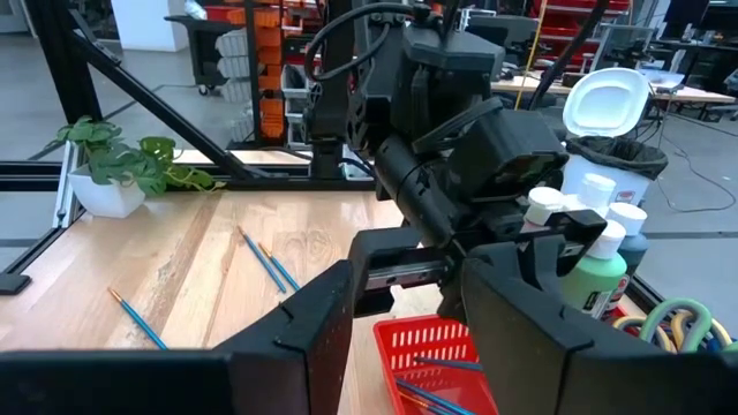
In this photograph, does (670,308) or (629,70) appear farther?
(629,70)

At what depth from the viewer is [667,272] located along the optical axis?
74.57 inches

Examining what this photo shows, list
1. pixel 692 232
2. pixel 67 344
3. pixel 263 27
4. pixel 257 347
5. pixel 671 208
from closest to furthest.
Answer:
pixel 257 347, pixel 67 344, pixel 263 27, pixel 692 232, pixel 671 208

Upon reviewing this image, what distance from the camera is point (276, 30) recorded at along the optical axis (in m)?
2.037

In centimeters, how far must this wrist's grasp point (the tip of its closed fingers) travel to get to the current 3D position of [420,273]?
9.8

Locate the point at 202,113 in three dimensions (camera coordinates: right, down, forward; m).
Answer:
(-1.371, -0.793, 3.053)

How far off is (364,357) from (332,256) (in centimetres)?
16.2

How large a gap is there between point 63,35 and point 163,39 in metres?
4.101

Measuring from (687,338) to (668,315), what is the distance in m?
0.023

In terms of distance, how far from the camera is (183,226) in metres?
0.524

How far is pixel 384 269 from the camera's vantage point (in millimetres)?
195

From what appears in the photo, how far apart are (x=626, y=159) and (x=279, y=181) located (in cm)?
190.3

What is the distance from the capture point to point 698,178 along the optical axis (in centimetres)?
303.5

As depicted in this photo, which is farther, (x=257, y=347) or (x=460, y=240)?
(x=460, y=240)

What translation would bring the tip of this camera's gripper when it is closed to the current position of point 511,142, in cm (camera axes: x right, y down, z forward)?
(6.3, -5.4, 8.4)

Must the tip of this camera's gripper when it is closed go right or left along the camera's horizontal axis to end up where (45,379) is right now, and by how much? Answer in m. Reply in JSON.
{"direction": "left", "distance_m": 0.042}

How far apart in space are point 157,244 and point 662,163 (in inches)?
81.06

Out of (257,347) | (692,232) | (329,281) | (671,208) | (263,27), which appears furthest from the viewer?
(671,208)

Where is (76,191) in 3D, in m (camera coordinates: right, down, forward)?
(-0.402, -0.025, 0.509)

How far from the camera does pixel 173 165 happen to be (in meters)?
0.568

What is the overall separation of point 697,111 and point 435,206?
603.5 centimetres

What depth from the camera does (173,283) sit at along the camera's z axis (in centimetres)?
42.7

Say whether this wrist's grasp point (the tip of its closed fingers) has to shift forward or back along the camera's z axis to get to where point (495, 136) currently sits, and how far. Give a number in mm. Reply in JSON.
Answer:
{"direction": "forward", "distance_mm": 89}

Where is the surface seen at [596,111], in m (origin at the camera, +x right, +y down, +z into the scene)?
(1.162, -0.508, 1.905)

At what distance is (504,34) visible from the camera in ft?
6.658

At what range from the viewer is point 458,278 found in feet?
0.664

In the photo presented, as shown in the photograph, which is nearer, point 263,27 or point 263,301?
point 263,301
